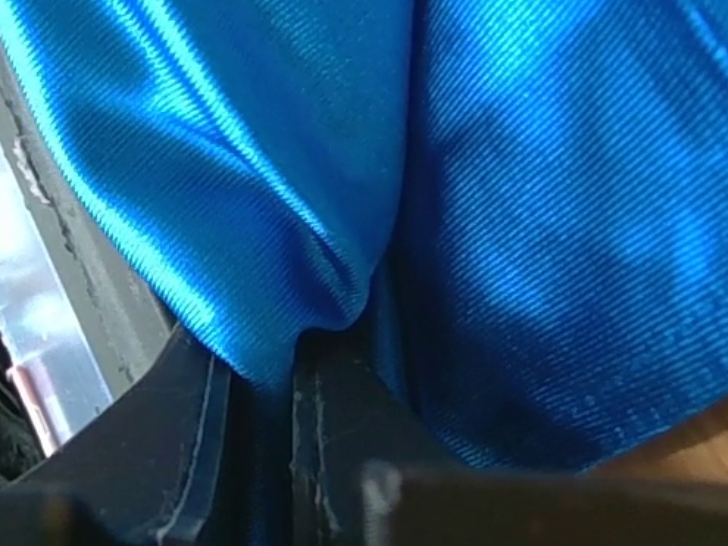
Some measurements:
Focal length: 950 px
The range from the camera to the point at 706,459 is 3.8 in.
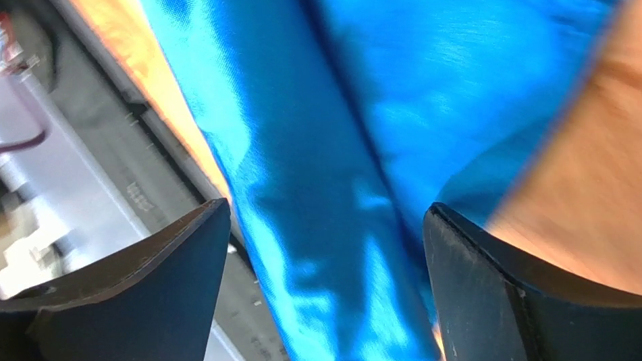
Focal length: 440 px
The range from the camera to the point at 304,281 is 6.5 in.
